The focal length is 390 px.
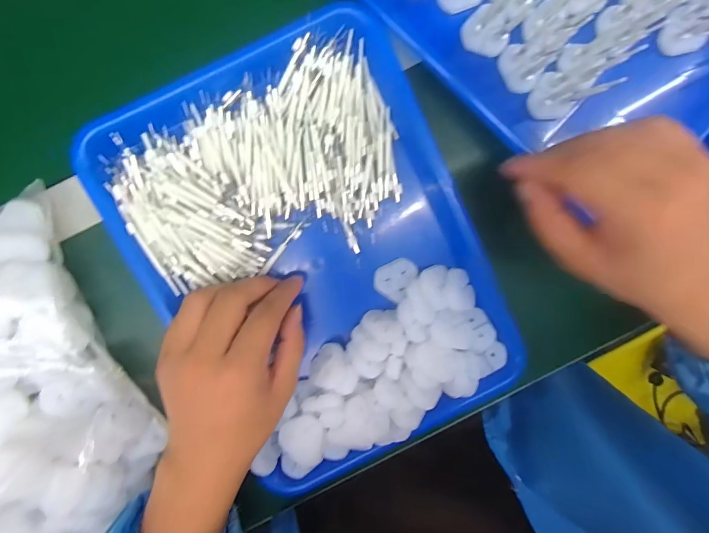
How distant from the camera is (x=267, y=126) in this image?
295mm

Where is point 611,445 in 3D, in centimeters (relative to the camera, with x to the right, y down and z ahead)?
(20.5, 14.2, 31.0)

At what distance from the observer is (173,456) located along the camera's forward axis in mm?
280

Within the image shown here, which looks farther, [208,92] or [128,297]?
[128,297]

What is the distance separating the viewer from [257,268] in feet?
1.041

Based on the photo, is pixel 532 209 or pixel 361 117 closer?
pixel 532 209

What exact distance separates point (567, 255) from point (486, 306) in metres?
0.097

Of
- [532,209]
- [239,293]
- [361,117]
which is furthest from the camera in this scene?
[361,117]

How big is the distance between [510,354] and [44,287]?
369 millimetres

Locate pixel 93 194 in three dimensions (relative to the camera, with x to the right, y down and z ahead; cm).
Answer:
(-19.2, -5.3, 29.1)

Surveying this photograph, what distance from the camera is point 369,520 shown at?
0.371 metres

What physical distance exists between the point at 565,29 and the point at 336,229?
9.45 inches

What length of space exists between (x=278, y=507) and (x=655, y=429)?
1.092 ft

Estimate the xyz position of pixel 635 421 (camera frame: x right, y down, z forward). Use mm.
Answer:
(236, 129, 325)

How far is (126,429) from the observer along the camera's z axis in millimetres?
314

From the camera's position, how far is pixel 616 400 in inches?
13.80

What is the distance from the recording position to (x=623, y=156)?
218 mm

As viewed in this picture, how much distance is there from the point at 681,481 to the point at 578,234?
0.186m

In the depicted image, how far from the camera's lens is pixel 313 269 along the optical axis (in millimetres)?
339

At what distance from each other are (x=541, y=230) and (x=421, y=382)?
150 millimetres

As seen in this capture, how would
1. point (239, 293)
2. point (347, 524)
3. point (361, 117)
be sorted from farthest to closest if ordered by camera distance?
point (347, 524), point (361, 117), point (239, 293)

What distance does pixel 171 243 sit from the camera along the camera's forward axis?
30.1cm
